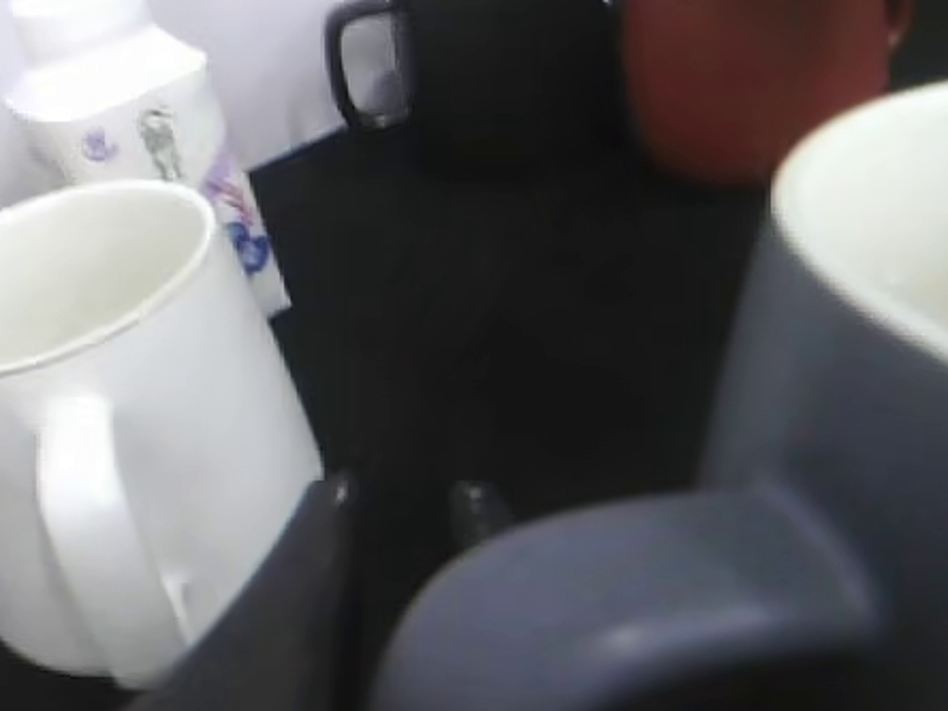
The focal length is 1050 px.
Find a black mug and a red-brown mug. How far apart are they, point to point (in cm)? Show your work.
Black mug: at (517, 22), depth ~ 39.0 cm
Red-brown mug: at (752, 22), depth ~ 33.8 cm
Offset in the image plane ~ 6.9 cm
Depth offset = 39.0 - 33.8 = 5.2 cm
Total distance = sqrt(offset in the image plane**2 + depth offset**2) = sqrt(6.9**2 + 5.2**2) = 8.6 cm
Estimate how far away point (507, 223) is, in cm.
38.1
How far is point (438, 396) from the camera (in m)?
0.30
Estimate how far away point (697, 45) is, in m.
0.35
